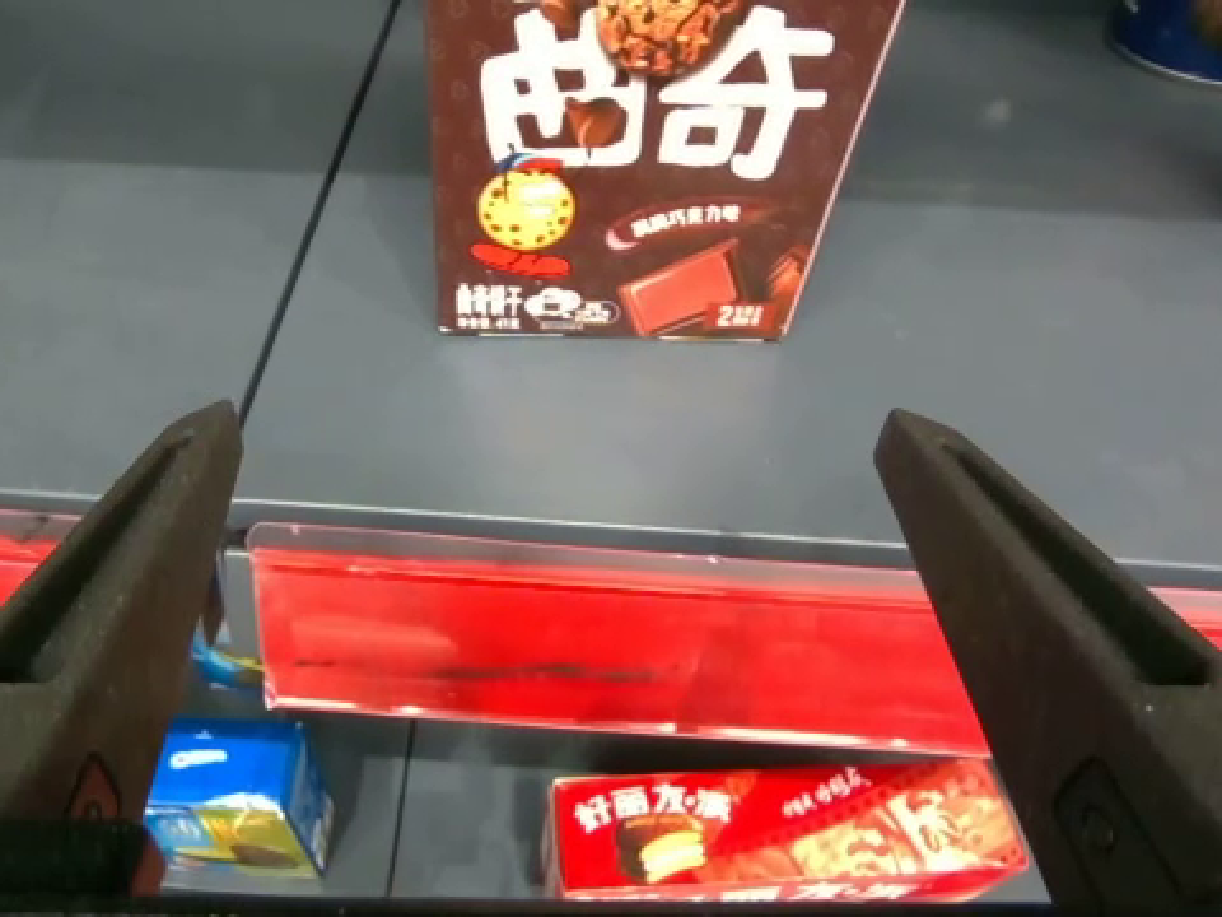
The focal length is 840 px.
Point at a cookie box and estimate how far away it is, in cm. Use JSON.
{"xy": [637, 166], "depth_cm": 17.7}
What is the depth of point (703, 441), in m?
0.197
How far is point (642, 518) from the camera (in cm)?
18.3
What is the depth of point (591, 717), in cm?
19.1
